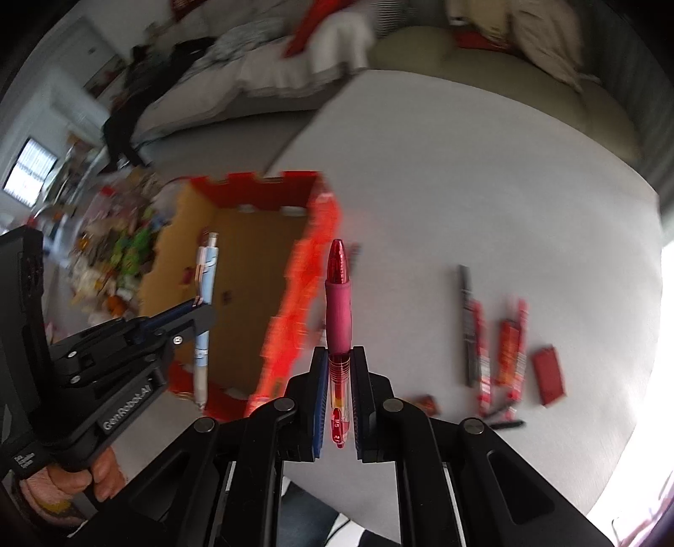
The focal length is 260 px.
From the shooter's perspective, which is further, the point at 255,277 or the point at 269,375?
the point at 255,277

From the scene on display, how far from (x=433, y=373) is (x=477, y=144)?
34.9 cm

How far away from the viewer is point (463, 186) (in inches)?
12.37

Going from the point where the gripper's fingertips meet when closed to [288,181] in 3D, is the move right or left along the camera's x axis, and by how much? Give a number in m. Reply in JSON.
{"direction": "left", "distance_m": 0.064}

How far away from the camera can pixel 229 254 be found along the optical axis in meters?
0.384

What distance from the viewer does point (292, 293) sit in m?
0.258

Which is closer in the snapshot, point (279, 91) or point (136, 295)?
point (136, 295)

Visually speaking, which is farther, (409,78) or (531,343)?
(409,78)

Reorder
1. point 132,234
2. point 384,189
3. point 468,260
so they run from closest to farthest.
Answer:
point 468,260 < point 384,189 < point 132,234

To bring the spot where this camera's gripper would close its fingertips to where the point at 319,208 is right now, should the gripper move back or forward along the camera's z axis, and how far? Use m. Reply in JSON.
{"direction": "forward", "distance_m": 0.148}

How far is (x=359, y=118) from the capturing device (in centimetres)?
40.0

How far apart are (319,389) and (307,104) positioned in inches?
49.06

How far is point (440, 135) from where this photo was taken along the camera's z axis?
0.345 m

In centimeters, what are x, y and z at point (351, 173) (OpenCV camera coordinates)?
(1.7, -17.6, 36.8)

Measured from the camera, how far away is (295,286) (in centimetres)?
26.0

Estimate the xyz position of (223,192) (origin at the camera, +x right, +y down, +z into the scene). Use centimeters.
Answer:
(-18.0, -15.1, 35.5)

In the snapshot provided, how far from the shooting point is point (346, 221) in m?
0.347

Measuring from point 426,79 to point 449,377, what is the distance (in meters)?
0.557

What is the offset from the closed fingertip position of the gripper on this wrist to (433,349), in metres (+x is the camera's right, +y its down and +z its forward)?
(0.105, 0.031, 0.147)

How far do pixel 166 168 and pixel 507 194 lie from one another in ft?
6.325

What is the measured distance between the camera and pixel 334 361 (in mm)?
109

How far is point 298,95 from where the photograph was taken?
87.0 centimetres

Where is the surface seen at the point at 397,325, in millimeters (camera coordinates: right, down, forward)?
(66, 42, 294)

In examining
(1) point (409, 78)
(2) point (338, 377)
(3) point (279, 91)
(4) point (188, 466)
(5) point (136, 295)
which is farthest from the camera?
(3) point (279, 91)

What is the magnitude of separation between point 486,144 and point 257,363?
478mm

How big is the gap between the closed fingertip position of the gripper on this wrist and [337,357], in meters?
0.023

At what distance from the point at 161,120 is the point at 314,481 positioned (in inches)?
83.81
